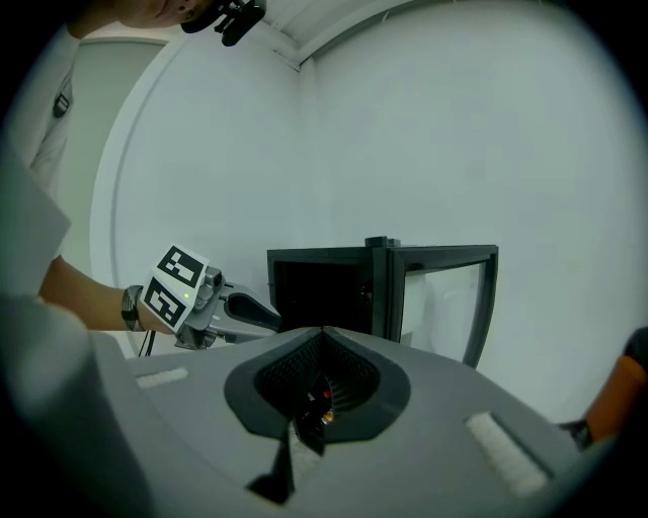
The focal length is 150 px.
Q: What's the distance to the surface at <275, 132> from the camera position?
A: 0.725 m.
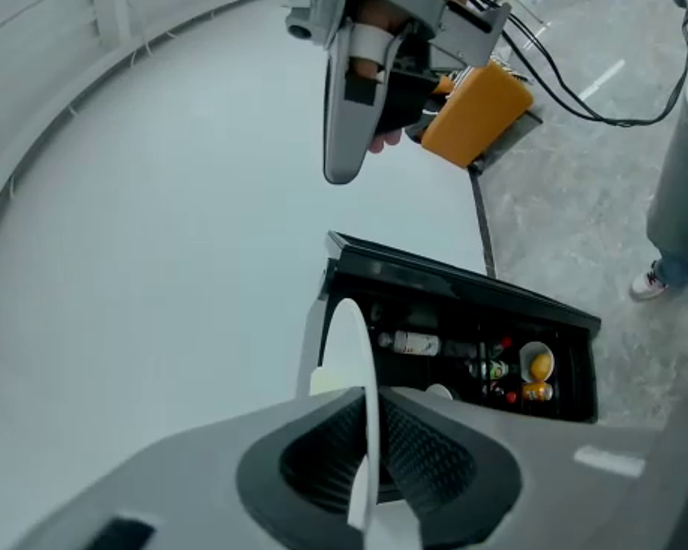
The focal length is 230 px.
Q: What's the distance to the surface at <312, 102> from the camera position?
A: 1.164 m.
